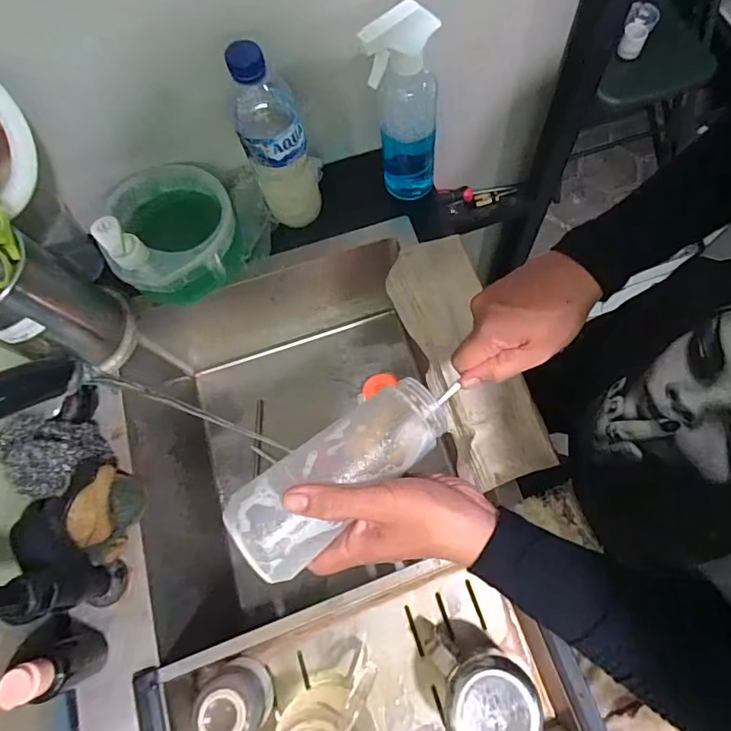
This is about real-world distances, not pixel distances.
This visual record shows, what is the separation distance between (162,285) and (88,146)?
18.0 centimetres

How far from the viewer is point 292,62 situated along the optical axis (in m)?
0.49

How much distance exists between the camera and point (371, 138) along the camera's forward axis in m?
0.62

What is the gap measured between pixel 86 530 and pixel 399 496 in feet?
1.06

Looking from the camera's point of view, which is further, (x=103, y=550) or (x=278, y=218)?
(x=278, y=218)

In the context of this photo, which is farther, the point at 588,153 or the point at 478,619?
the point at 588,153

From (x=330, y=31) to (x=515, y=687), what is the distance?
2.114 ft

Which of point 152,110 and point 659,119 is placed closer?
point 152,110

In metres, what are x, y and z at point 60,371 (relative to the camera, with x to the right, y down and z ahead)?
(-0.152, 0.002, 0.260)

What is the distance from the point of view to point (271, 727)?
1.661 feet

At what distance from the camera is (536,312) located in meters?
0.35

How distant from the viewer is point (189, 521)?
2.086 ft

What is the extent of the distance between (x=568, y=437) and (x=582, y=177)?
4.351 ft

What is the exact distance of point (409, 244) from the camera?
581mm

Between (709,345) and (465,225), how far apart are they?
24.34 inches

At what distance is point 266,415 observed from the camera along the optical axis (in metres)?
0.76

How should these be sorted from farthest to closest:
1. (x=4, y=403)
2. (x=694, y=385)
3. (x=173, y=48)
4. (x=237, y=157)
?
(x=237, y=157) → (x=173, y=48) → (x=694, y=385) → (x=4, y=403)

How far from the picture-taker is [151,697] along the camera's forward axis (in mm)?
471

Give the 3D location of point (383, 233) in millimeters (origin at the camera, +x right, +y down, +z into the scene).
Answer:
(24, -167, 592)

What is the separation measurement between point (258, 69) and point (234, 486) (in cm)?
54.1

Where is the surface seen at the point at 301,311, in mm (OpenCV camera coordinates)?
(-89, -82, 708)

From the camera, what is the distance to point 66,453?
49.2cm

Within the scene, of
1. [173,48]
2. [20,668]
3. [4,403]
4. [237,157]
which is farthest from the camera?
[237,157]
